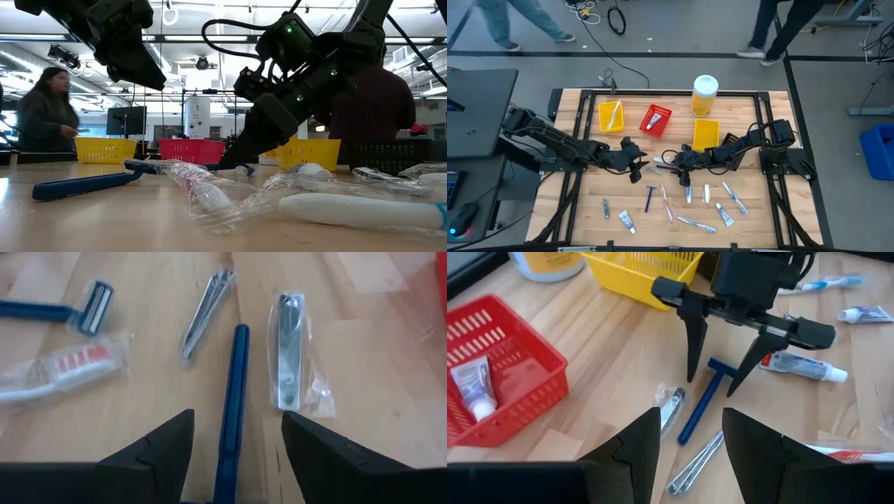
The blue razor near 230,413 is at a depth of 117 mm.
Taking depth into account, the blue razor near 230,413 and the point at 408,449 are 93 mm apart.
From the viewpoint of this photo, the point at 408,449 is 115 mm away.
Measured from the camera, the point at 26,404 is 132 mm away.
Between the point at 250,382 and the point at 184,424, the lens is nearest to the point at 184,424.
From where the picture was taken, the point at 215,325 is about 158 mm away.
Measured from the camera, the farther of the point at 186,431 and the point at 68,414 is the point at 68,414.
